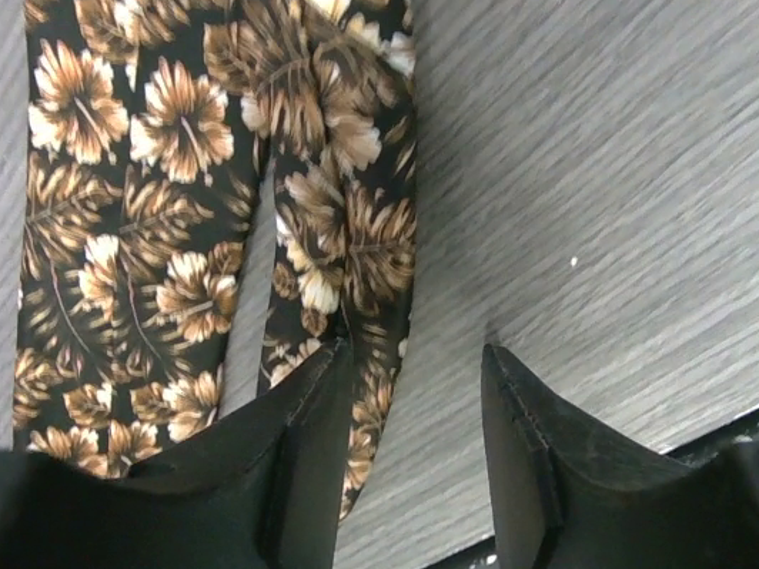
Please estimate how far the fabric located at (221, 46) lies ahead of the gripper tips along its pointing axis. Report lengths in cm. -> 3.3 cm
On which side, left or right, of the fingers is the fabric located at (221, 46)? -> left
